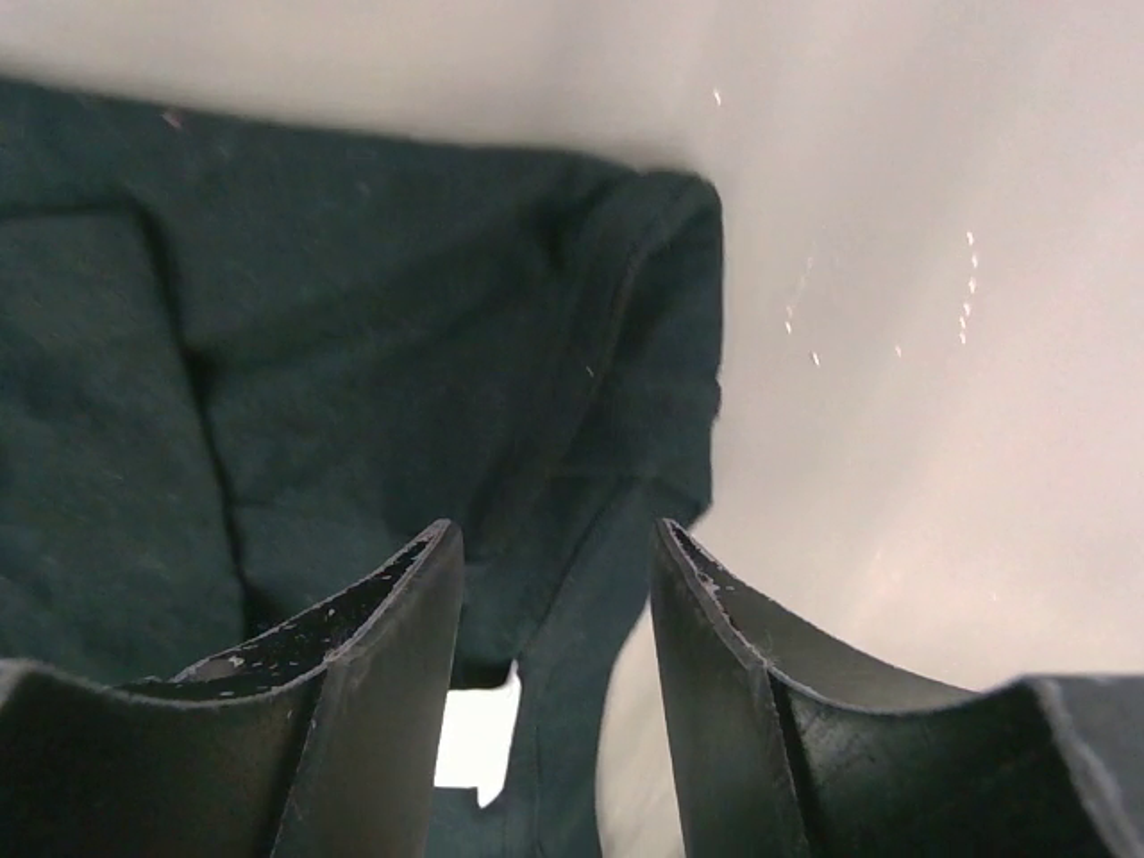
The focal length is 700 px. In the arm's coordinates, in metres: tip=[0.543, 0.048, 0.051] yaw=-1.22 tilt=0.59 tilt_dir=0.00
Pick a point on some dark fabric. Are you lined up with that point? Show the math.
Dark fabric: pixel (292, 347)
Spot straight below the gripper: (541, 504)
Gap right in the picture ≈ -0.050 m
Gap up in the picture ≈ 0.038 m
Picture right, in the arm's axes = (cos(yaw), sin(yaw)) = (cos(-1.22), sin(-1.22)) = (0.344, -0.939)
Picture up, in the arm's axes = (-sin(yaw), cos(yaw)) = (0.939, 0.344)
Move = gap right × picture right + gap up × picture up = -0.050 × (0.344, -0.939) + 0.038 × (0.939, 0.344) = (0.018, 0.060) m
Target = tip + move = (0.543, 0.048) + (0.018, 0.060) = (0.561, 0.108) m
Distance to move = √(0.018² + 0.060²) = 0.063 m
Lined up (within 0.02 m)? 0.063 ≥ 0.02, so no
